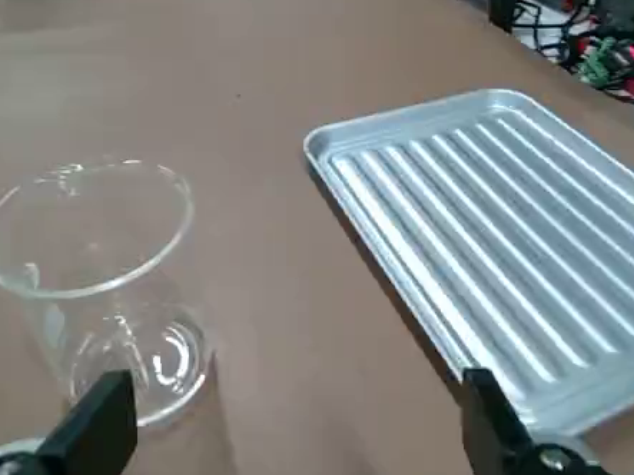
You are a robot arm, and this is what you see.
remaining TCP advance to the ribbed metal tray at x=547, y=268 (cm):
16.9
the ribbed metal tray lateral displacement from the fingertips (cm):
right: 13.3
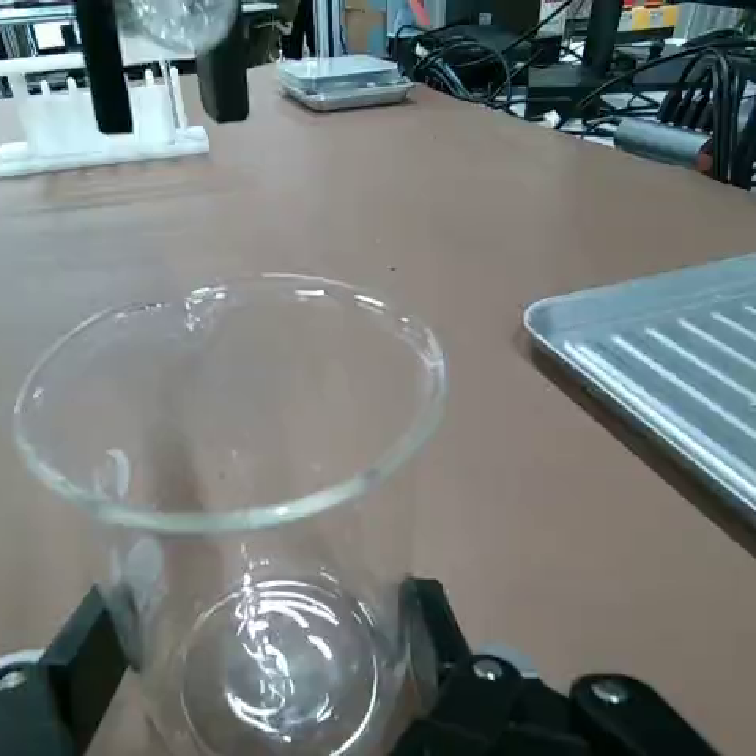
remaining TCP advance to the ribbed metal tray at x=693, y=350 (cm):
13.2
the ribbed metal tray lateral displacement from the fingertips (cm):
right: 18.7
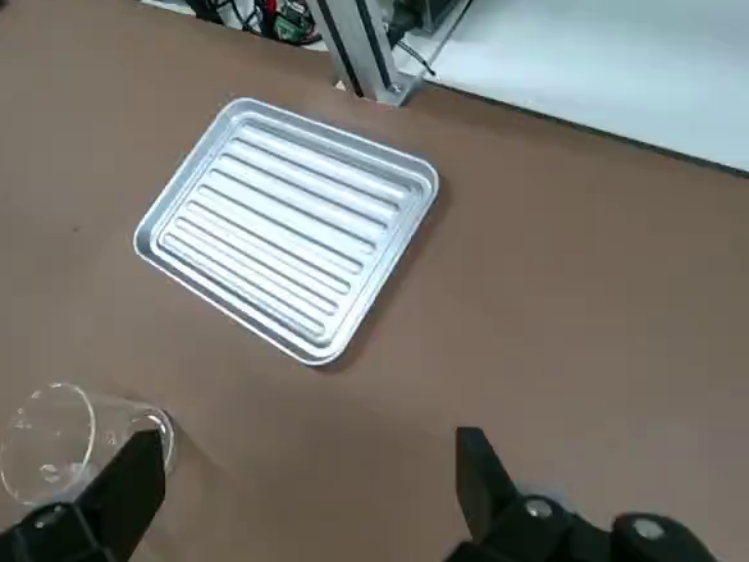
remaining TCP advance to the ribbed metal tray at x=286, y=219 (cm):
31.7
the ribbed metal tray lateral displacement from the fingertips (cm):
left: 4.4
